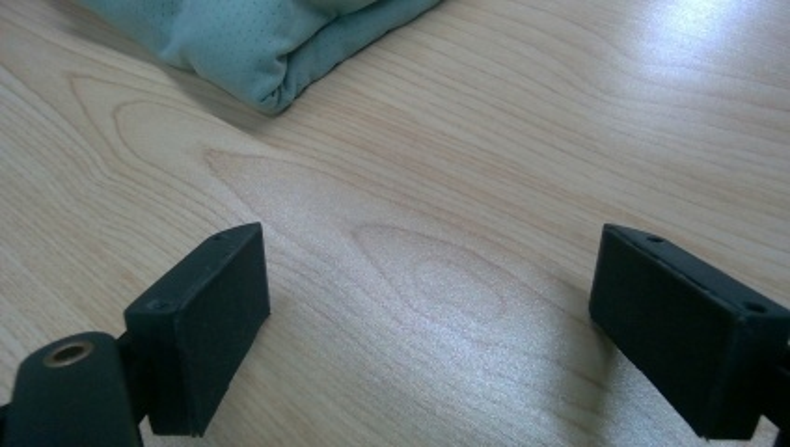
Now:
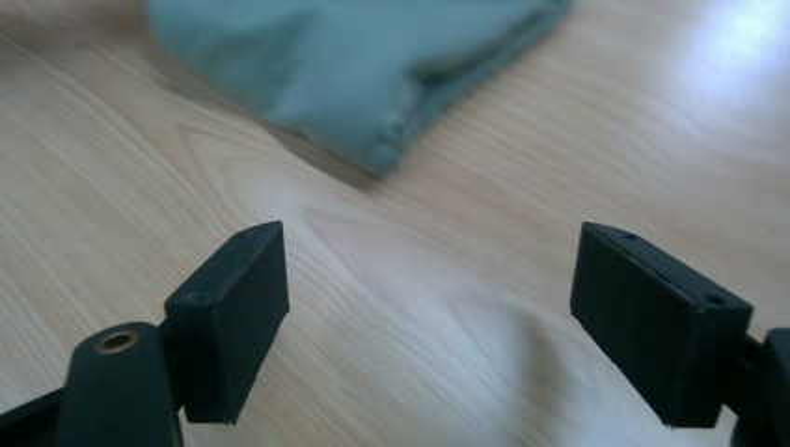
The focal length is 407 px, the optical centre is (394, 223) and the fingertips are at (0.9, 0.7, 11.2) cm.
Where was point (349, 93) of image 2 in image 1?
[232, 17]
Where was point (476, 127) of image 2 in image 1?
[392, 61]
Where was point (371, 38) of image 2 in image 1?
out of view
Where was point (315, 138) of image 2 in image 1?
[201, 72]
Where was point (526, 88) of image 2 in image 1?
[452, 24]
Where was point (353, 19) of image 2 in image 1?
out of view
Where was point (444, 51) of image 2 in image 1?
out of view
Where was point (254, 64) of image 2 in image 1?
out of view
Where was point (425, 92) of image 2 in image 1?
[323, 23]
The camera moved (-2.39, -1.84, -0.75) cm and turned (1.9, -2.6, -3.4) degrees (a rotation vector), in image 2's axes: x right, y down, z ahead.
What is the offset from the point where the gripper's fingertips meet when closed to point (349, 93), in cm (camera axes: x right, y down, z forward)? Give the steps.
Match in image 1: (232, 17)
Lens distortion: small
With the camera's turn undone = (232, 17) rotated by (-1.9, 2.6, 3.4) degrees = (267, 28)
Parallax in x = 267 - 349 = -82 px
Pixels from centre = 267 - 394 = -127 px
Depth = (focal length × move right - pixels from centre × move ahead) / parallax = (407 × (-2.39) - (-127) × (-0.75)) / (-82) = (-972.73 - 95.25) / (-82) = -1067.98 / (-82) = 13.0 cm
Right of the camera = (x - centre x) × depth / focal length = (349 - 394) × 13.0 / 407 = -1.4 cm
Down from the camera = (y - centre y) × depth / focal length = (93 - 223) × 13.0 / 407 = -4.2 cm
Offset = (right, down, depth) - fingertips = (-1.4, -4.2, 13.0) - (0.9, 0.7, 11.2) = (-2.3, -4.9, 1.8) cm
Is that point where the fingertips would close? no
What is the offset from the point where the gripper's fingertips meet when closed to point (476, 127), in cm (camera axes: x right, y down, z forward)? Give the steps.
Match in image 1: (392, 61)
Lens distortion: small
With the camera's turn undone = (392, 61) rotated by (-1.9, 2.6, 3.4) degrees = (419, 77)
Parallax in x = 419 - 476 = -57 px
Pixels from centre = 419 - 394 = 25 px
Depth = (focal length × move right - pixels from centre × move ahead) / parallax = (407 × (-2.39) - 25 × (-0.75)) / (-57) = (-972.73 - (-18.75)) / (-57) = -953.98 / (-57) = 16.7 cm
Right of the camera = (x - centre x) × depth / focal length = (476 - 394) × 16.7 / 407 = 3.4 cm
Down from the camera = (y - centre y) × depth / focal length = (127 - 223) × 16.7 / 407 = -3.9 cm
Offset = (right, down, depth) - fingertips = (3.4, -3.9, 16.7) - (0.9, 0.7, 11.2) = (2.5, -4.6, 5.5) cm
Is that point where the fingertips would close? no
